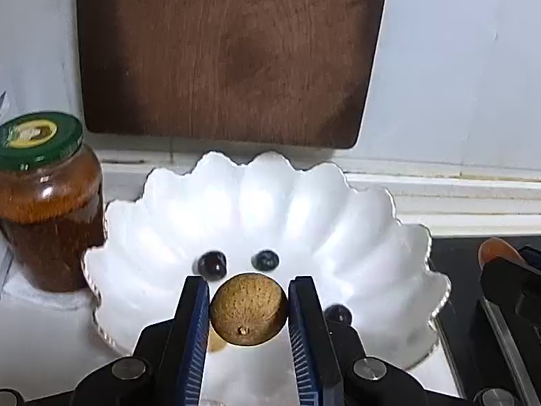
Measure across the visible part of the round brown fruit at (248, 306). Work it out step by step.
True size ~ 2.1 cm
Opposite edges: (248, 272), (248, 346)
Size in pixels = 346 - 272 = 74 px
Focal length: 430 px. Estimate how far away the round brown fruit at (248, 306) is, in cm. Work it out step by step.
Distance from the camera = focal length * true size / size in pixels = 430 * 2.1 / 74 = 12.2 cm
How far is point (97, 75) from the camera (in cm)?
36.9
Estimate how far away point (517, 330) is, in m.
0.298
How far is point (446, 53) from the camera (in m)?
0.388
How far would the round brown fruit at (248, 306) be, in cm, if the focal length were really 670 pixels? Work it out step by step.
Distance from the camera = focal length * true size / size in pixels = 670 * 2.1 / 74 = 19.0 cm
